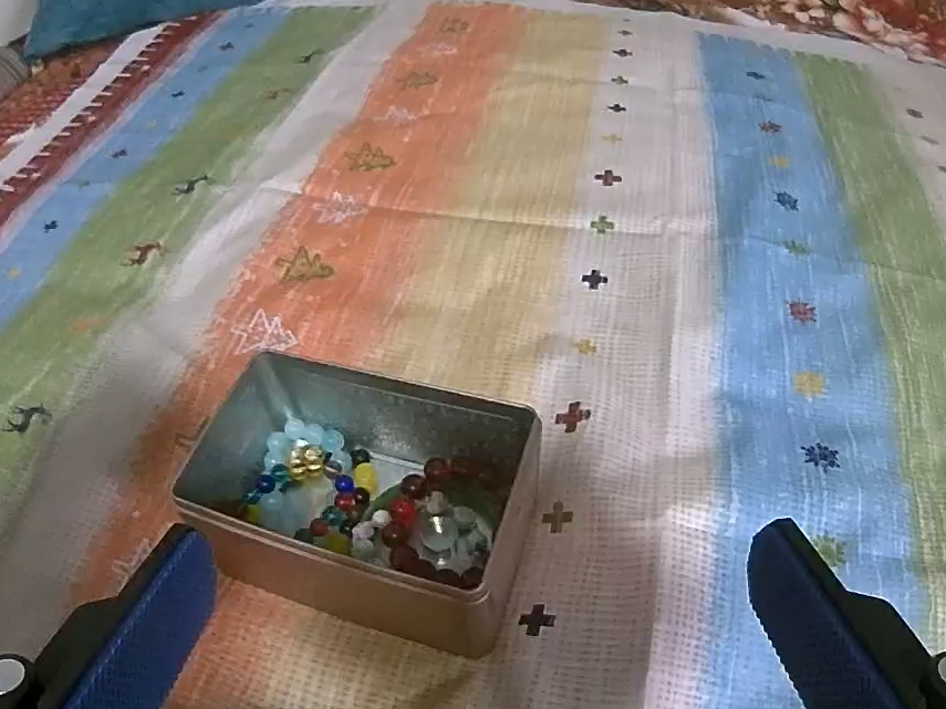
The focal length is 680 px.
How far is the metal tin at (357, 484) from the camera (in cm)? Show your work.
Physical size ~ 10.9 cm
Endpoints: (323, 611), (386, 377)
Apparent size = sqrt((386 - 323)**2 + (611 - 377)**2) = 242 px
Depth = focal length * physical size / apparent size = 680 * 10.9 / 242 = 30.6 cm
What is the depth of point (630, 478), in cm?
32.8
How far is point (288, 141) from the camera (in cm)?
55.1
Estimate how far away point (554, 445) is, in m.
0.35
